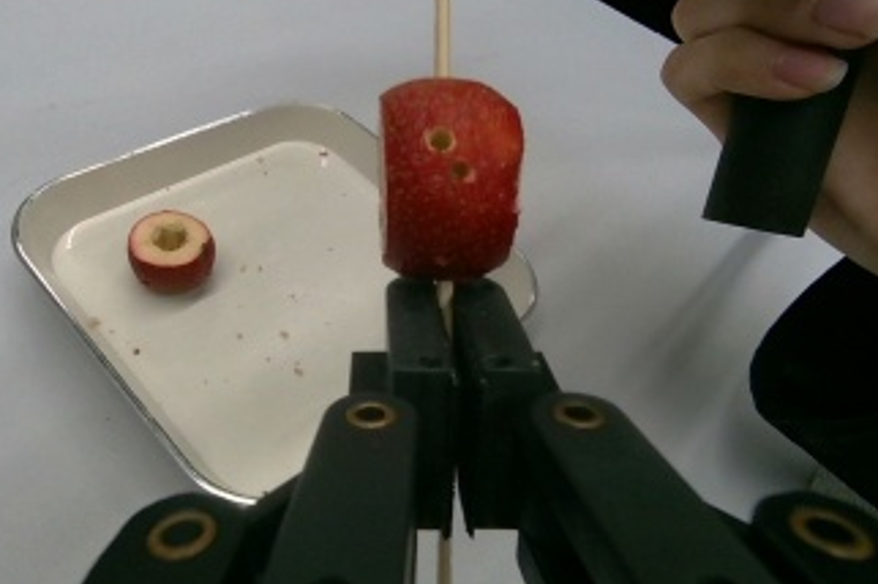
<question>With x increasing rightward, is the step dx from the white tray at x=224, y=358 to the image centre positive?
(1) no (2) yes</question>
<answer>2</answer>
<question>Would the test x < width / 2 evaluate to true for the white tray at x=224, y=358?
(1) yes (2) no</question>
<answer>1</answer>
